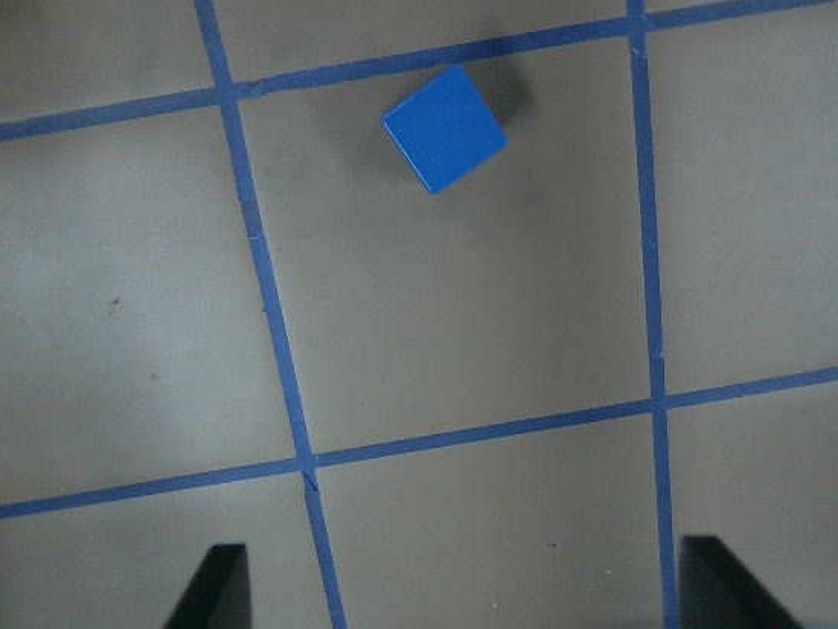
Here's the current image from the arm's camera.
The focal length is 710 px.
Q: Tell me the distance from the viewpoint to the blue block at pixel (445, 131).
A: 14.5 in
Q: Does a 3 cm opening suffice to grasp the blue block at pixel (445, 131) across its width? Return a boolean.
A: false
